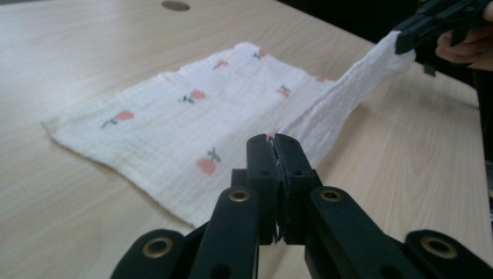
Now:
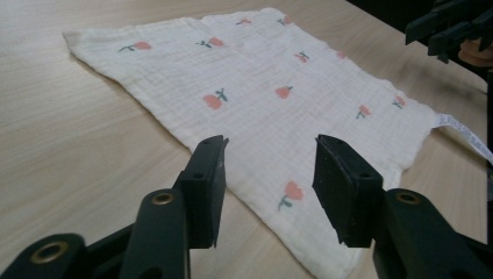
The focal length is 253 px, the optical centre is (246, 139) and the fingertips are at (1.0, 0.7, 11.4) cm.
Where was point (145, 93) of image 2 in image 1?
[137, 172]
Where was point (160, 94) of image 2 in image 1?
[152, 169]
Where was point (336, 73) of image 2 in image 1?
[320, 101]
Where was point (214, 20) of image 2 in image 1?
[191, 69]
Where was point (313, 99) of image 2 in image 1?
[304, 138]
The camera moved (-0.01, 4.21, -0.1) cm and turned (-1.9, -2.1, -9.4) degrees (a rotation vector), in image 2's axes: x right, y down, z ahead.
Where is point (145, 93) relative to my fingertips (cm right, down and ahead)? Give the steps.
In image 1: (137, 172)
Lens distortion: small
With the camera's turn undone = (137, 172) rotated by (1.9, 2.1, 9.4) degrees = (145, 146)
Parallax in y = 146 - 93 = 53 px
Pixels from centre = 146 - 139 = 7 px
Depth = (focal length * move down - pixels from centre * move ahead) / parallax = (253 * 4.21 - 7 * (-0.1)) / 53 = (1065.13 - (-0.7)) / 53 = 1065.83 / 53 = 20.1 cm
Right of the camera = (x - centre x) * depth / focal length = (145 - 246) * 20.1 / 253 = -8.0 cm
Down from the camera = (y - centre y) * depth / focal length = (93 - 139) * 20.1 / 253 = -3.7 cm
From the fingertips = (right, down, depth) - fingertips = (-8.0, -3.7, 20.1) - (1.0, 0.7, 11.4) = (-9.0, -4.4, 8.7) cm
Between the fingers? no
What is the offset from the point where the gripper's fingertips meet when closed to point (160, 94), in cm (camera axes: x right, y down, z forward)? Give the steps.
In image 1: (152, 169)
Lens distortion: small
With the camera's turn undone = (152, 169) rotated by (1.9, 2.1, 9.4) degrees = (160, 145)
Parallax in y = 145 - 94 = 51 px
Pixels from centre = 145 - 139 = 6 px
Depth = (focal length * move down - pixels from centre * move ahead) / parallax = (253 * 4.21 - 6 * (-0.1)) / 51 = (1065.13 - (-0.6)) / 51 = 1065.73 / 51 = 20.9 cm
Right of the camera = (x - centre x) * depth / focal length = (160 - 246) * 20.9 / 253 = -7.1 cm
Down from the camera = (y - centre y) * depth / focal length = (94 - 139) * 20.9 / 253 = -3.7 cm
From the fingertips = (right, down, depth) - fingertips = (-7.1, -3.7, 20.9) - (1.0, 0.7, 11.4) = (-8.1, -4.4, 9.5) cm
Between the fingers? no
